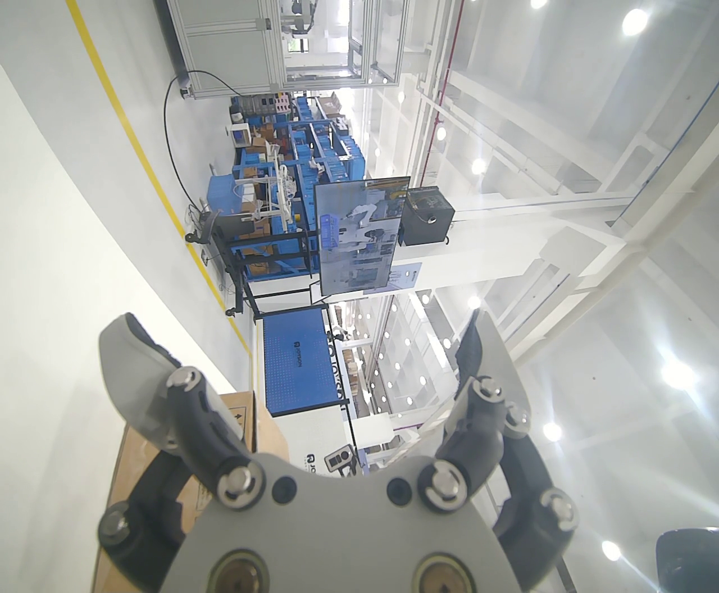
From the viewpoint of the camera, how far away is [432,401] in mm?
6389

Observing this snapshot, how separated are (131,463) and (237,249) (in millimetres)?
2738

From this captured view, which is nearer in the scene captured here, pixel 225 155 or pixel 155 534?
pixel 155 534

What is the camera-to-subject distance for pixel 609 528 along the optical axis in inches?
146.96

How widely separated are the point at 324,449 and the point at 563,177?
530.8cm

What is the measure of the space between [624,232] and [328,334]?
4716 millimetres

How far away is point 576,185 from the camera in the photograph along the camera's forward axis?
4047mm

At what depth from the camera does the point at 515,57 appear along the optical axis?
12.876 ft

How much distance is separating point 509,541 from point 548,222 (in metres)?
5.053

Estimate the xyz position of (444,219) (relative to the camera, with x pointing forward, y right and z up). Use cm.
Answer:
(353.1, 132.7, 107.8)

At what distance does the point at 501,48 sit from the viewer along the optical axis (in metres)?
4.033

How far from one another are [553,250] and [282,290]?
13.726 ft

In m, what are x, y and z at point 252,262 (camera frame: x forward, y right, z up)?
(2.816, -0.955, 0.407)

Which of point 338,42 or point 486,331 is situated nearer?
point 486,331

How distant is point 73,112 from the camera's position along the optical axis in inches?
40.33

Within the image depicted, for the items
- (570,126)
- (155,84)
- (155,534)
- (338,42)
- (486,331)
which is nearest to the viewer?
(155,534)

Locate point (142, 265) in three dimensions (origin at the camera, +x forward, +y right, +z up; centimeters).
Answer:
(143.1, -109.8, 19.4)

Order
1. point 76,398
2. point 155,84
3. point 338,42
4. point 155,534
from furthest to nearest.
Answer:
point 338,42 > point 155,84 > point 76,398 > point 155,534

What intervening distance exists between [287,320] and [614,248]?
4882 millimetres

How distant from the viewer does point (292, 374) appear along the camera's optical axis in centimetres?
345.2

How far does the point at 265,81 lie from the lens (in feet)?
7.770

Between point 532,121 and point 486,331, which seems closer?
point 486,331

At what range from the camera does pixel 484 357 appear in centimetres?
9.7
